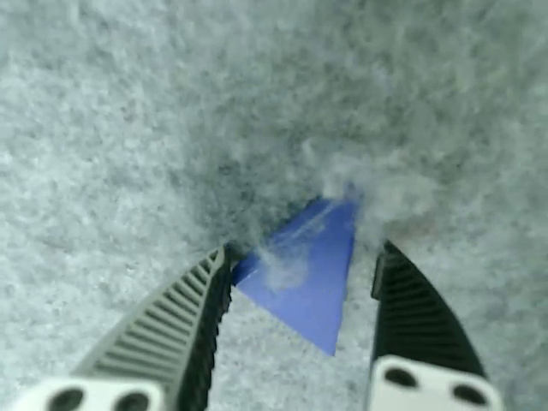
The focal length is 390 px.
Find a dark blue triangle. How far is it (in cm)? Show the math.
Pixel: (310, 274)
Endpoints: (242, 260), (347, 277)
Apparent size = sqrt((347 - 242)**2 + (277 - 260)**2) = 106 px
Actual size ~ 3.4 cm
Depth = focal length * actual size / apparent size = 390 * 3.4 / 106 = 12.5 cm
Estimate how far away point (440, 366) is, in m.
0.078
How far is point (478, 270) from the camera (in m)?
0.131
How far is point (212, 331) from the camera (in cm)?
10.1
